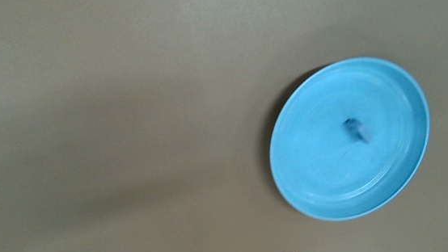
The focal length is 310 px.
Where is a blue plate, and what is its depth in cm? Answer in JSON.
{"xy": [350, 134], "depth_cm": 38.0}
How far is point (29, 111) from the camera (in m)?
0.326
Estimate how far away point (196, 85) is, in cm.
34.1
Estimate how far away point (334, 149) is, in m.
0.383
